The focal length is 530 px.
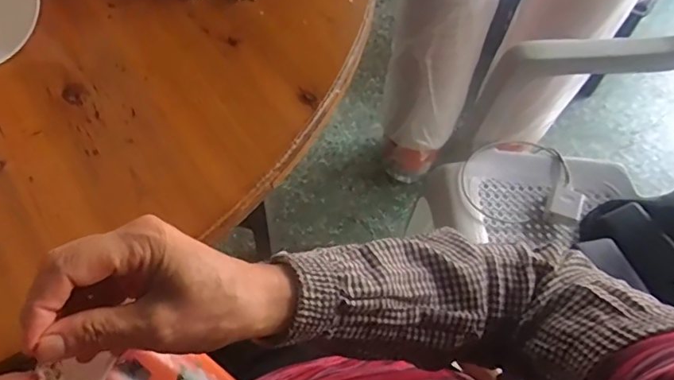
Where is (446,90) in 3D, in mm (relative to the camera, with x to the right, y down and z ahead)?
(224, -209, 1145)

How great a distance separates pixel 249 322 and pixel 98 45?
44.1 cm

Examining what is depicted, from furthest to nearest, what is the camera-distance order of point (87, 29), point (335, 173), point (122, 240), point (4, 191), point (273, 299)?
point (335, 173) → point (87, 29) → point (4, 191) → point (273, 299) → point (122, 240)

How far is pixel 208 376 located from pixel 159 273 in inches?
5.33

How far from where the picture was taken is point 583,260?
382 mm

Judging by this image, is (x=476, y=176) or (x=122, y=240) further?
(x=476, y=176)

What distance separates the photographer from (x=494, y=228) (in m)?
0.881

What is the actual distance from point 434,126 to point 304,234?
40.7 centimetres

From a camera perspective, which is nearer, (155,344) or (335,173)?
(155,344)

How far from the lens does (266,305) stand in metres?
0.269

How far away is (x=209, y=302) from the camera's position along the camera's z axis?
24.5cm

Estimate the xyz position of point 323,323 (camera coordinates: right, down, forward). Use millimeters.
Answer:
(-8, 73, 289)

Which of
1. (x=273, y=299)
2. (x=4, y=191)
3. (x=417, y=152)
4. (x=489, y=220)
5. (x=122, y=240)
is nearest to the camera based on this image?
(x=122, y=240)

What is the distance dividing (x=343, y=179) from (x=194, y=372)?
3.619 ft

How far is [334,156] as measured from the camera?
1.448 m

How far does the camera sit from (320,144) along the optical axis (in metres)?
1.457

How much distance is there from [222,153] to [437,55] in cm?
67.8

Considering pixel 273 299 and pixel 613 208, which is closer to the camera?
pixel 273 299

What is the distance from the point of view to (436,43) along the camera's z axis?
1.041 metres

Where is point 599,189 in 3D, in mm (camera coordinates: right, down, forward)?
(438, 0, 950)

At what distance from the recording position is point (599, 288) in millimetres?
334

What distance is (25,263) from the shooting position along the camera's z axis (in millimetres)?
422

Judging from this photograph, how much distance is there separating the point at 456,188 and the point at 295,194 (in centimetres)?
58.6
